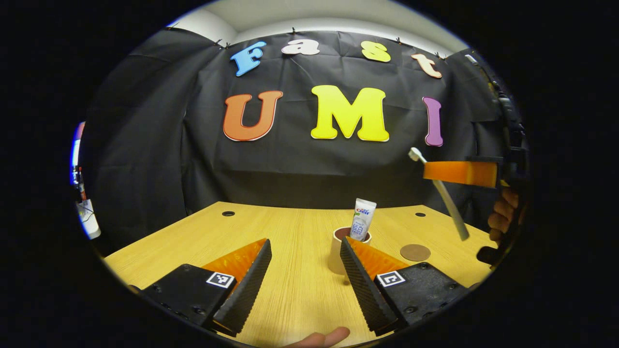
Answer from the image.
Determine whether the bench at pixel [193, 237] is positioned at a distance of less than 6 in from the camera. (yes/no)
no
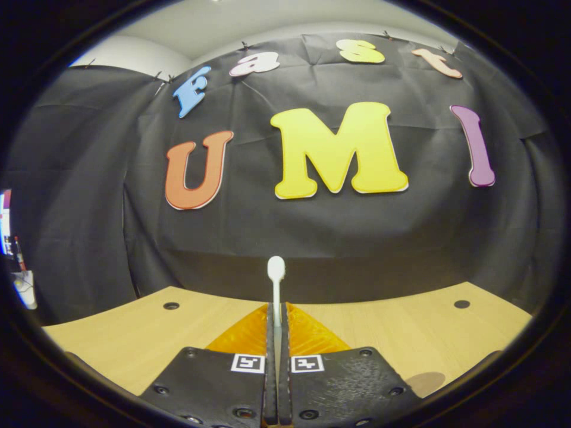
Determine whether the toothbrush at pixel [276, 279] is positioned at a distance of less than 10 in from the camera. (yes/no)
yes
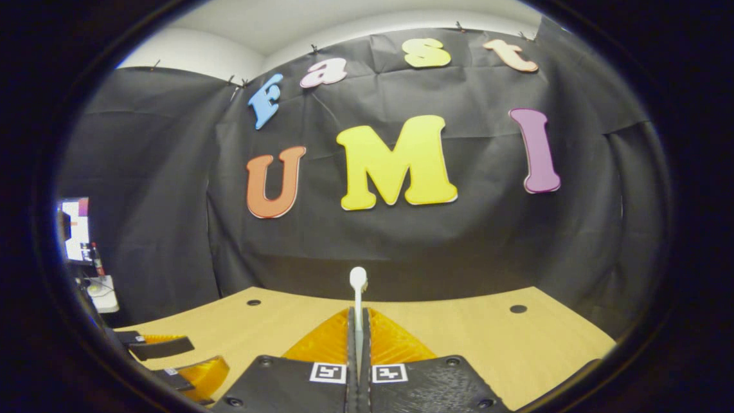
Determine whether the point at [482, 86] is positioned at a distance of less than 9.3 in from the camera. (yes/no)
no
